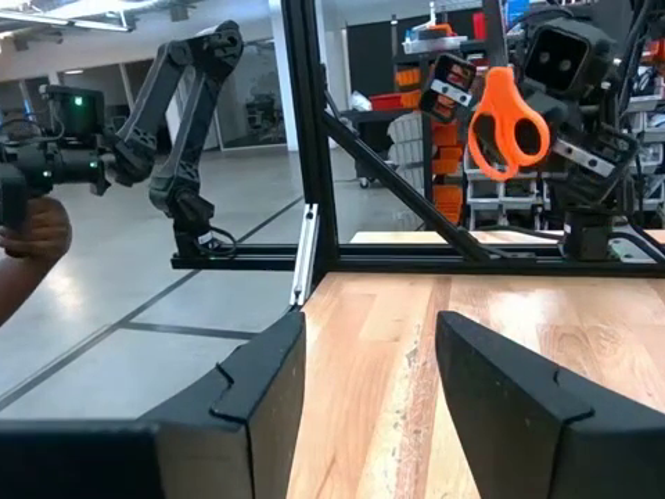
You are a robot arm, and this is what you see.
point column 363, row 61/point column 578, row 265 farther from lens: point column 363, row 61
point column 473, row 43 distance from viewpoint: 211.3 centimeters
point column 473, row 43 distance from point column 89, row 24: 462.3 centimeters
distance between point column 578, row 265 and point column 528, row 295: 9.1 centimeters
